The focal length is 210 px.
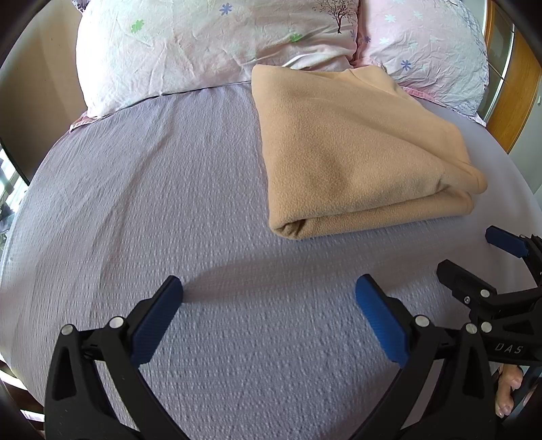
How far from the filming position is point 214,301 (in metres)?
0.115

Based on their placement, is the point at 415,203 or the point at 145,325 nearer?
the point at 145,325

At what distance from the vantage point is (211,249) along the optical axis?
5.26 inches

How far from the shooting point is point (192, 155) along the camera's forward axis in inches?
6.86

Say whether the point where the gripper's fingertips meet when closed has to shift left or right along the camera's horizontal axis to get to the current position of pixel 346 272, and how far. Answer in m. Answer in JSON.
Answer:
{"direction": "right", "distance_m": 0.047}

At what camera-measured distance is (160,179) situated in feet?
0.526

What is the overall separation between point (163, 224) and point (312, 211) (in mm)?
109

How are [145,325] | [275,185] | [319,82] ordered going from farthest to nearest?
[319,82]
[275,185]
[145,325]

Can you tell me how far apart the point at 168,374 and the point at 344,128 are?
18.2 centimetres

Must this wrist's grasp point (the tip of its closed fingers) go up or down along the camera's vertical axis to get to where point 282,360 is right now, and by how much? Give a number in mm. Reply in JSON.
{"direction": "down", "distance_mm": 42}

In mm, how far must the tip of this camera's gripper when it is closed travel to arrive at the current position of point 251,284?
15

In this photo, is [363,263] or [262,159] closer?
[363,263]

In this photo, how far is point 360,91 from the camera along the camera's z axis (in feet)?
0.500

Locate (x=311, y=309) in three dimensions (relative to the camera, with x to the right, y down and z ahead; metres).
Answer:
(0.023, 0.051, 0.114)

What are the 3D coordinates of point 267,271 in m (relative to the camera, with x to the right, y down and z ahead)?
(-0.002, 0.030, 0.126)

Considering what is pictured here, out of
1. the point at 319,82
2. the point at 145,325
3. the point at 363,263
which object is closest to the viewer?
the point at 145,325

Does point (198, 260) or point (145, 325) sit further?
point (198, 260)

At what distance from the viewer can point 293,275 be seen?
125mm

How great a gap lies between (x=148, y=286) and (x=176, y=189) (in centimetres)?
8.0

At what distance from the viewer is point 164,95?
0.791 feet

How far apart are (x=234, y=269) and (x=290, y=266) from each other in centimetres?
3.4

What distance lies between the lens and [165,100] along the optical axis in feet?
0.761

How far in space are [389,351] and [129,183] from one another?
0.728 feet

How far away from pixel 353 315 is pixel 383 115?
0.151 m

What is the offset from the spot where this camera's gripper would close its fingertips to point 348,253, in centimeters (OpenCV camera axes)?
(5.1, -1.5, 0.0)

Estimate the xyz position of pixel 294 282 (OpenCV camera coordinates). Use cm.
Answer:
(1.4, 3.6, 12.3)

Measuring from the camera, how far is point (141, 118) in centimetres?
20.7
